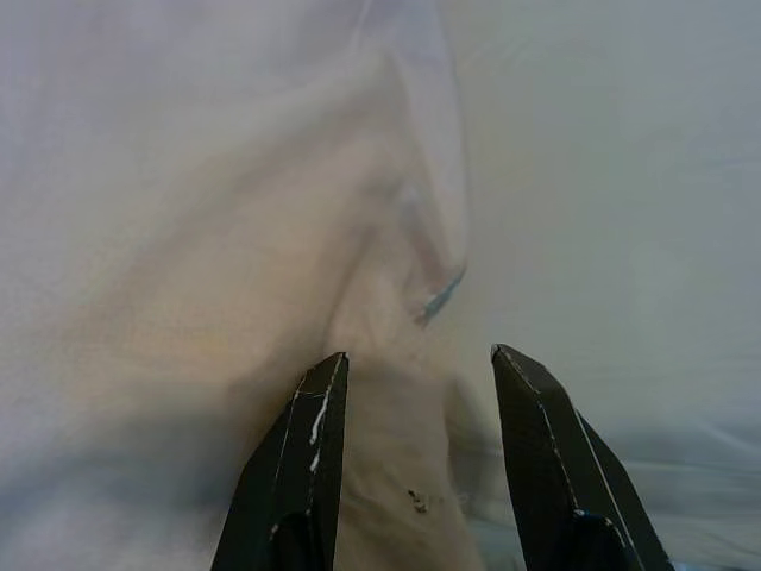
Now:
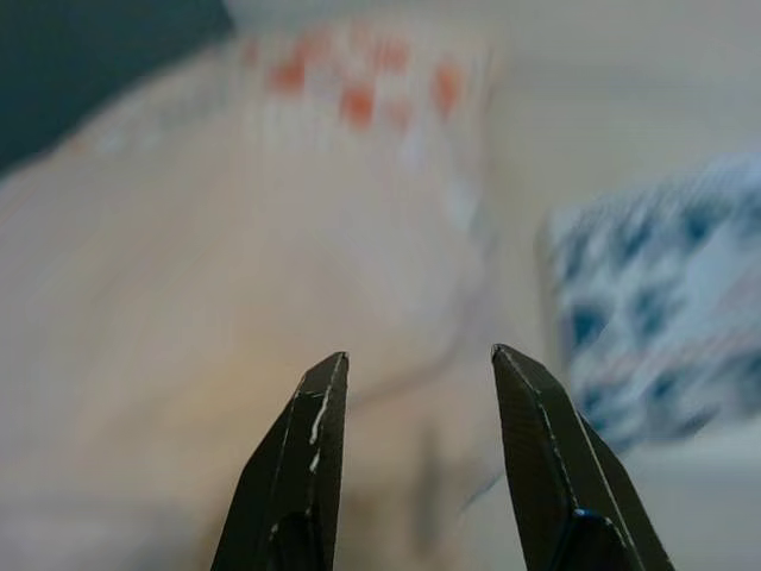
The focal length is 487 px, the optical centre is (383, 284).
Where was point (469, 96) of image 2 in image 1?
out of view
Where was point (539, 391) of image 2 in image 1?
on the gripper
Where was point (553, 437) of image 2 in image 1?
on the gripper
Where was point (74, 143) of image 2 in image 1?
out of view
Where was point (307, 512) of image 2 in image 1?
on the gripper
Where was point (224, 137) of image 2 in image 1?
out of view
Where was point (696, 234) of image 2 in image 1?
out of view
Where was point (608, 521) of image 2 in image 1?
on the gripper
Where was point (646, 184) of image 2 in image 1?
out of view
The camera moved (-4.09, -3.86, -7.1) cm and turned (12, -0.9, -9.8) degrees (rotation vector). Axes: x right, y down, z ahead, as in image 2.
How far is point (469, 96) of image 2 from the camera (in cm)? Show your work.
Same point in image 1: out of view, so can't triangulate
Depth by eye ≈ 32.2 cm
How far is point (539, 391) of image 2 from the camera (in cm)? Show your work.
Same point in image 1: it moves with the camera, so can't triangulate
Depth by eye ≈ 8.5 cm
